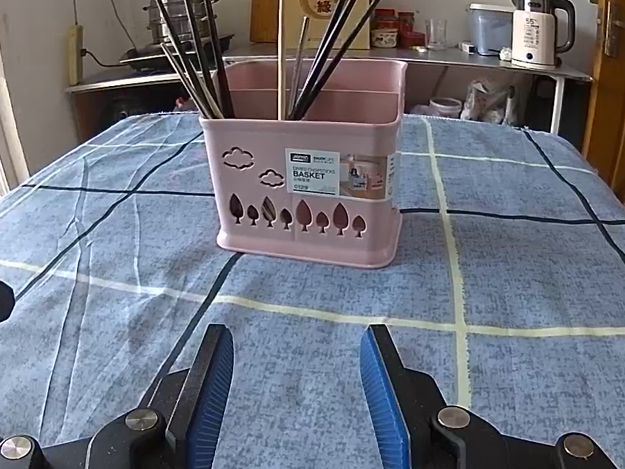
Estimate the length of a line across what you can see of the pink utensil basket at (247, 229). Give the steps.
Real size ≈ 13.8 cm
Opposite edges: (208, 158), (395, 164)
Size in the image = √((395 − 208)² + (164 − 158)²) = 187 px
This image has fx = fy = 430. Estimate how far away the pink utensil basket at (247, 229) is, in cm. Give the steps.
Depth = focal length × real size / size in the image = 430 × 13.8 / 187 = 31.7 cm
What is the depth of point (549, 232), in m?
0.336
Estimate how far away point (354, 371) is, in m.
0.230
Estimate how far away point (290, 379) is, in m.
0.228
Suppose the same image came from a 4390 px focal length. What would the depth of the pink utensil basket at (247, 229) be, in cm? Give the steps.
Depth = focal length × real size / size in the image = 4390 × 13.8 / 187 = 324.0 cm
